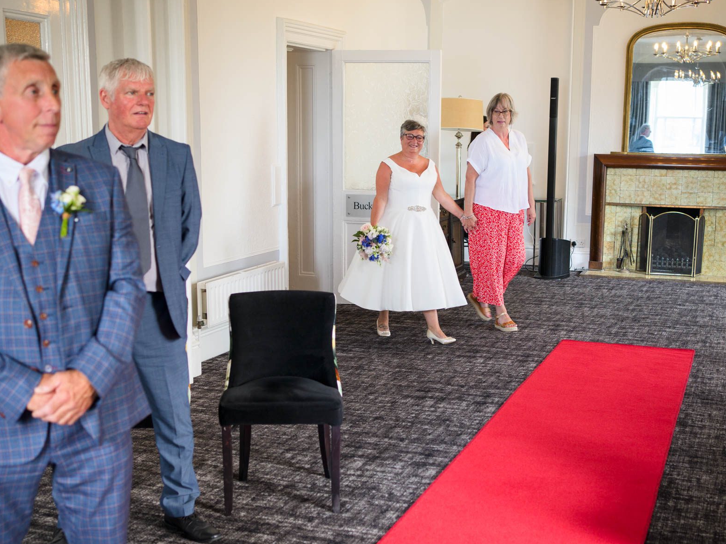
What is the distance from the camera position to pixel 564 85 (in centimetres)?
937

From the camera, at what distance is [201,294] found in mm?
5400

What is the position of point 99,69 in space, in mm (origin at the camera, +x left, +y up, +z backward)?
(1432, 1103, -4391)

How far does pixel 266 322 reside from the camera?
11.2 ft

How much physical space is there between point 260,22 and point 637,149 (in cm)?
496

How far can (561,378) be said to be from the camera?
508cm

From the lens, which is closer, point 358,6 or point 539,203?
point 358,6

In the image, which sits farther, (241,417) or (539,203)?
(539,203)

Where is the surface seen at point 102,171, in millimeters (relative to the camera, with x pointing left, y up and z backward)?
(649, 250, -2013)

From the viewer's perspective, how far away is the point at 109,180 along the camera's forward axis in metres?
2.02

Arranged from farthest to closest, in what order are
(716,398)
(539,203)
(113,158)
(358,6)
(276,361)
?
(539,203) → (358,6) → (716,398) → (276,361) → (113,158)

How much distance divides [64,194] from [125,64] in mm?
861

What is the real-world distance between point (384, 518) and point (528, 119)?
7.27 m

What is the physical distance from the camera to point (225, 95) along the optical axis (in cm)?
564

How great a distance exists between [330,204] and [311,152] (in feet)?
1.76

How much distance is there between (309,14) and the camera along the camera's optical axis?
667cm

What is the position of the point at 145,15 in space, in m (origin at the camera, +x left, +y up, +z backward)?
(1.21, 1.44, -4.51)

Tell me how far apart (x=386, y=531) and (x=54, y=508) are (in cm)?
132

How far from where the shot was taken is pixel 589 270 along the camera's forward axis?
9.35 metres

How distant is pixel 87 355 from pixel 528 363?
13.0 feet

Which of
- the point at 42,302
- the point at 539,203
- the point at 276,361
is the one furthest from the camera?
the point at 539,203

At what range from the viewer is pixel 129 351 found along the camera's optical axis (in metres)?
1.99

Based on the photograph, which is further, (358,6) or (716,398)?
(358,6)
